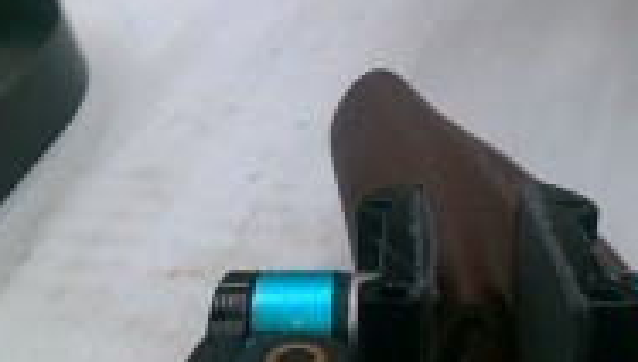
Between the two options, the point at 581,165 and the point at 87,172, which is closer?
the point at 581,165

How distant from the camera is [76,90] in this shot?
319 mm

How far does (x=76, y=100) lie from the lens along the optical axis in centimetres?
31.8

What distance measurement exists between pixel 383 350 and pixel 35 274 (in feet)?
0.647

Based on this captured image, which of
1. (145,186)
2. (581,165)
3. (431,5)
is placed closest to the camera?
(581,165)

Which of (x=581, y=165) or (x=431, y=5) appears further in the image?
(x=431, y=5)

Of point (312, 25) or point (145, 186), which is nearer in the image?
point (145, 186)

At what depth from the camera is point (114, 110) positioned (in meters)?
0.315

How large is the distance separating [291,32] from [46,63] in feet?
0.337

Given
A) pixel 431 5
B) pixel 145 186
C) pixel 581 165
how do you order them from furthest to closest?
pixel 431 5 > pixel 145 186 > pixel 581 165

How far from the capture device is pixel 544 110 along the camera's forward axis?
0.272 metres

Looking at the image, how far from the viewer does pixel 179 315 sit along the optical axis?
0.226 m

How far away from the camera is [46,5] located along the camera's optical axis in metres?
0.341

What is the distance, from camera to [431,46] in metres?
0.316

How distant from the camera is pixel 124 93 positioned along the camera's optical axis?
1.063 feet

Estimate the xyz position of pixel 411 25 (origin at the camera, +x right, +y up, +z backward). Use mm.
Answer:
(42, 68, -331)

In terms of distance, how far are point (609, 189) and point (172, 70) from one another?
191 millimetres

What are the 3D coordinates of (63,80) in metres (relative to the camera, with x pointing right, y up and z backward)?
(-0.100, 0.039, -0.310)

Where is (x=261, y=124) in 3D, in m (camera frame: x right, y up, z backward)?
(-0.021, 0.021, -0.293)

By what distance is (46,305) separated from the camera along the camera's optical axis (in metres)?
0.239

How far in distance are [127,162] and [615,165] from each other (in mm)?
177

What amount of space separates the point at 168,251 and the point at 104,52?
13.9 cm

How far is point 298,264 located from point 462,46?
0.133m
